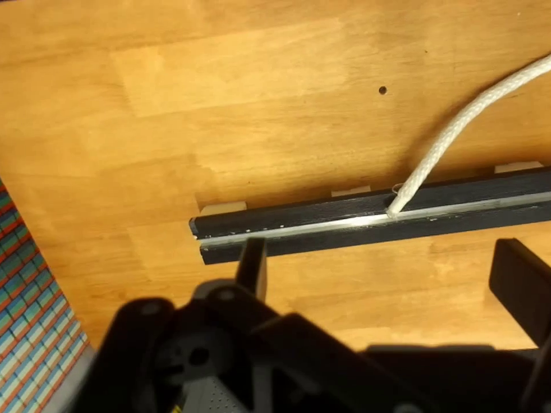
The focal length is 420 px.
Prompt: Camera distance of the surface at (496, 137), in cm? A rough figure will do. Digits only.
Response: 49

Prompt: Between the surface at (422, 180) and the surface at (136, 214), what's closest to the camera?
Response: surface at (422, 180)

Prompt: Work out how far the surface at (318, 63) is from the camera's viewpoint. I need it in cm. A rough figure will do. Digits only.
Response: 48

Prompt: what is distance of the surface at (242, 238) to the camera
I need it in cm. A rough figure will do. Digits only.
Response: 54

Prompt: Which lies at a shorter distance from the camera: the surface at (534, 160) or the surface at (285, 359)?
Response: surface at (285, 359)

